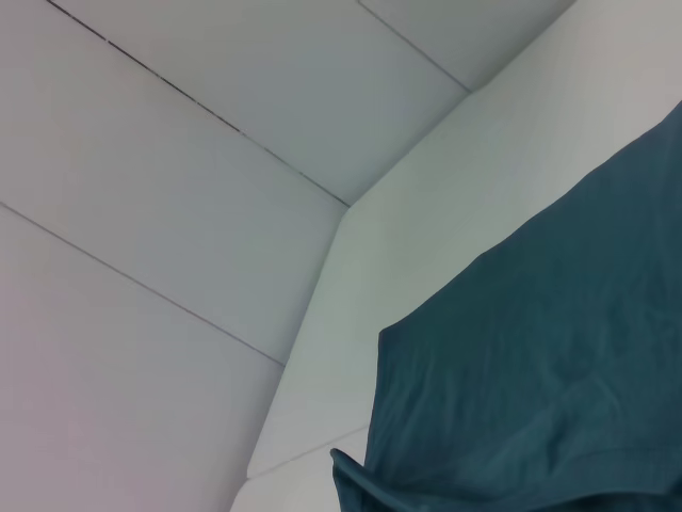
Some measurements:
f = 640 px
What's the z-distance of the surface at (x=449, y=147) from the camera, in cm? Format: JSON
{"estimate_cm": 101.1}
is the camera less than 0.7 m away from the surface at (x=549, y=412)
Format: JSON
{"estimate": true}
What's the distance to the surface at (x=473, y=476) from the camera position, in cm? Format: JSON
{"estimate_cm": 50.9}
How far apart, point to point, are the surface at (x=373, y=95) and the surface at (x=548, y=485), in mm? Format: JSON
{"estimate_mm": 805}
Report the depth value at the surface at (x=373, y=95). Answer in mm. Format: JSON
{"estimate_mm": 1109}
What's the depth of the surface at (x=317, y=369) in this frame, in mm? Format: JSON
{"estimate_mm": 964}
